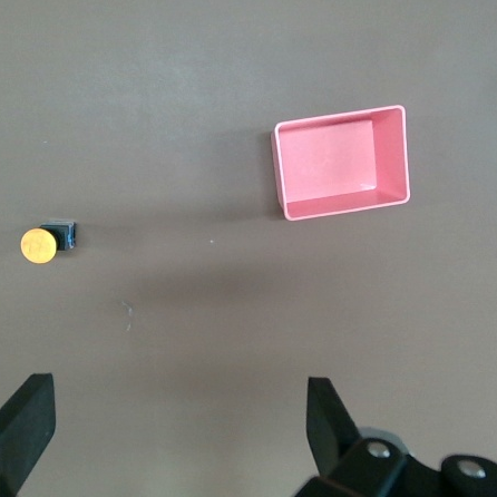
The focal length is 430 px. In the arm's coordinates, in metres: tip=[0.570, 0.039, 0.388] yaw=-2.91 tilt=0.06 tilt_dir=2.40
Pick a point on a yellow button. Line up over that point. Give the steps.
Yellow button: at (39, 243)
Going straight down, the gripper lands at: (190, 226)
Offset right in the picture ≈ -0.164 m
Offset up in the picture ≈ -0.003 m
Picture right, in the arm's axes = (cos(yaw), sin(yaw)) = (cos(-2.91), sin(-2.91)) = (-0.973, -0.230)
Picture up, in the arm's axes = (-sin(yaw), cos(yaw)) = (0.230, -0.973)
Move = offset right * picture right + offset up * picture up = -0.164 * (-0.973, -0.230) + (-0.003) * (0.230, -0.973) = (0.159, 0.041) m
New position = tip + move = (0.570, 0.039) + (0.159, 0.041) = (0.729, 0.080) m
Length of the move = sqrt(0.159^2 + 0.041^2) = 0.164 m
Lined up before moving (within 0.02 m)? 0.164 >= 0.02, so no
